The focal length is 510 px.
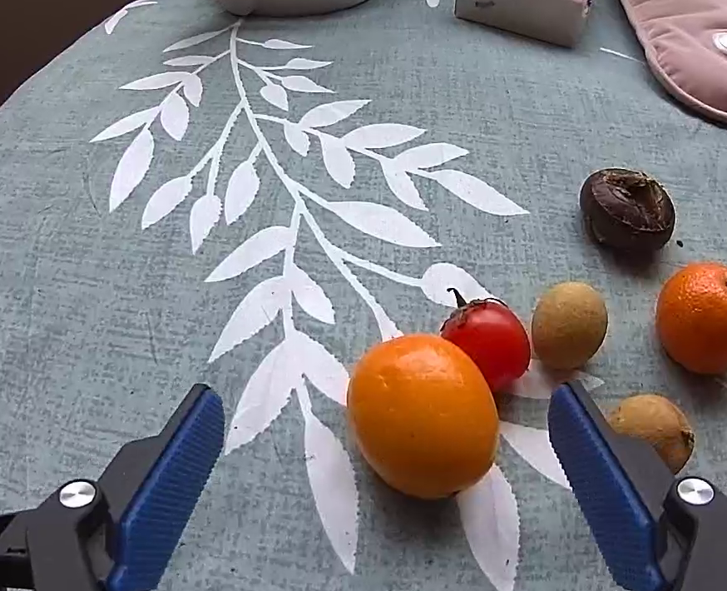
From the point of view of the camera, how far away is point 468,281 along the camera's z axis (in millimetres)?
181

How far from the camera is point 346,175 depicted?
216 millimetres

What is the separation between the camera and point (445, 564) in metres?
0.123

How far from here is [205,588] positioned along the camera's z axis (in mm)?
116

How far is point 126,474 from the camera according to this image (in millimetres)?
81

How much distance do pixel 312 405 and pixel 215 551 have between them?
53 millimetres

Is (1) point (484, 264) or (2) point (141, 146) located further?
(2) point (141, 146)

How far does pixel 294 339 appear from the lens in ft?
0.546

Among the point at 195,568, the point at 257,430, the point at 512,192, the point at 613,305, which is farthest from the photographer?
the point at 512,192

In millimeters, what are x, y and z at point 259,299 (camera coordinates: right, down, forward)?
(-36, 2, 175)

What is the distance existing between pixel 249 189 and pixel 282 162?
0.069ft

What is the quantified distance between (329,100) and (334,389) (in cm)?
15.8

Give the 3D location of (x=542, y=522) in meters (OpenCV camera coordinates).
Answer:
(0.050, 0.065, 0.129)

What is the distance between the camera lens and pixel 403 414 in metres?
0.119

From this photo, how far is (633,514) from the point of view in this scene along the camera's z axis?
0.070 m

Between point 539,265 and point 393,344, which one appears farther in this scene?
point 539,265

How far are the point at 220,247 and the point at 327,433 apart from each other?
0.084m

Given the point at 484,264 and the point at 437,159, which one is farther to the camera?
the point at 437,159

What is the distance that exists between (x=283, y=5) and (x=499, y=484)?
33.8 centimetres

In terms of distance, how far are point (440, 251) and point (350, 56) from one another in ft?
0.511

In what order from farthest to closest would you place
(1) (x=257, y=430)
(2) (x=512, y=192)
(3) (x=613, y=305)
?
(2) (x=512, y=192) → (3) (x=613, y=305) → (1) (x=257, y=430)

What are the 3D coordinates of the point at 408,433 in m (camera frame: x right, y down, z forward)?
(0.010, 0.033, 0.118)

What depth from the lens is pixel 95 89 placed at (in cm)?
25.4
